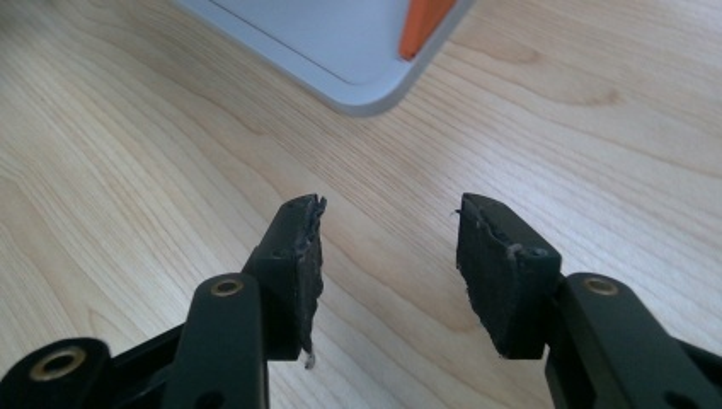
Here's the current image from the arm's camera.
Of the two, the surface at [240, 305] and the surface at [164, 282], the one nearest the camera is the surface at [240, 305].
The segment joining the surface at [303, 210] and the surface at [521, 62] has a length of 11.7 cm.
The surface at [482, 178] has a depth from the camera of 14.8 cm.
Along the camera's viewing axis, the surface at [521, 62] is 15.3 cm out.
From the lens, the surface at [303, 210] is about 9.4 cm away.
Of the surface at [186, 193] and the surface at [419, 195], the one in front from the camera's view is the surface at [419, 195].
